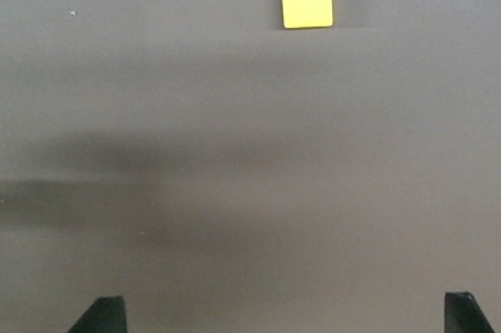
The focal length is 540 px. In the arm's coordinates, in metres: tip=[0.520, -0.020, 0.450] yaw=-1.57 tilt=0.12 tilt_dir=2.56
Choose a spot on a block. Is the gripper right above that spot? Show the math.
Block: pixel (306, 2)
Spot straight below the gripper: (334, 72)
Offset right in the image ≈ -0.028 m
Offset up in the image ≈ 0.079 m
Image right, in the arm's axes = (cos(yaw), sin(yaw)) = (cos(-1.57), sin(-1.57)) = (0.001, -1.000)
Image up, in the arm's axes = (-sin(yaw), cos(yaw)) = (1.000, 0.001)
Move = offset right × image right + offset up × image up = -0.028 × (0.001, -1.000) + 0.079 × (1.000, 0.001) = (0.079, 0.028) m
Target = tip + move = (0.520, -0.020) + (0.079, 0.028) = (0.599, 0.008) m
Length of the move = √(0.079² + 0.028²) = 0.084 m
Lined up (within 0.02 m)? 0.084 ≥ 0.02, so no
